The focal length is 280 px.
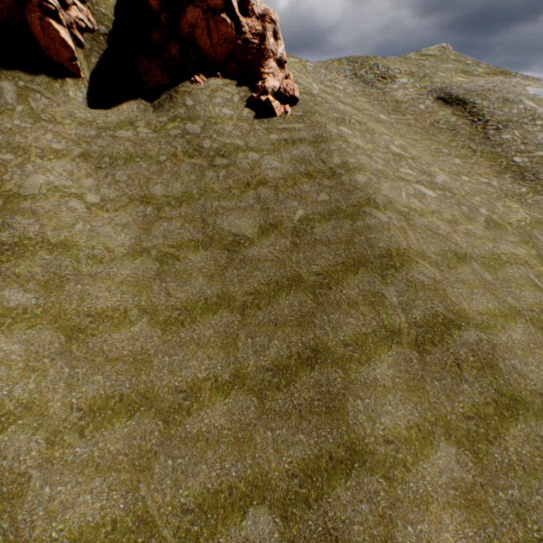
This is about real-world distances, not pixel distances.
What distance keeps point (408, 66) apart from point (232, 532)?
55336 millimetres

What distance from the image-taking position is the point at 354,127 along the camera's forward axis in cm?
1954

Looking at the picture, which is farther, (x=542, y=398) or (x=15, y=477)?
(x=542, y=398)

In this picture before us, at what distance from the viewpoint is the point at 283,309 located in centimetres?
1103

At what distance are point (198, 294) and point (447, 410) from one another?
9851 millimetres

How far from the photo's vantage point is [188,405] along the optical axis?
902cm

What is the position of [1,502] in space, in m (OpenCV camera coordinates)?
(-6.79, 5.82, 6.94)

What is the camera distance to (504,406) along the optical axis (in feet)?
30.2

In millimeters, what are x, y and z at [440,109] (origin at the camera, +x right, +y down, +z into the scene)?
(18332, -17579, 29837)

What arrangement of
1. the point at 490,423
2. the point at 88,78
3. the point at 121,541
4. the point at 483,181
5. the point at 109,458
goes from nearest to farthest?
the point at 121,541, the point at 109,458, the point at 490,423, the point at 88,78, the point at 483,181

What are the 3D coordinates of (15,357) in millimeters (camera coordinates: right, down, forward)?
(-7995, 2687, 8645)

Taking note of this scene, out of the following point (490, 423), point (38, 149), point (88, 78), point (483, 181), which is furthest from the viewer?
point (483, 181)

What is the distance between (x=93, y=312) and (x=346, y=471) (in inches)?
394

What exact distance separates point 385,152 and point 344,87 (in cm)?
2096

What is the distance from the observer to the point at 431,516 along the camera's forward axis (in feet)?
24.2

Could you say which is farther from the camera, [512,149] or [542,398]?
[512,149]

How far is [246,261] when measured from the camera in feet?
40.5

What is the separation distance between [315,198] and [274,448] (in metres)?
11.1

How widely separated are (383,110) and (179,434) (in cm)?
3411

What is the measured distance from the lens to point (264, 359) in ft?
32.8

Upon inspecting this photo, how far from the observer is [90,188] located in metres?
13.8

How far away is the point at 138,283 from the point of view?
11.4 metres

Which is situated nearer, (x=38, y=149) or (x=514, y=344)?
(x=514, y=344)
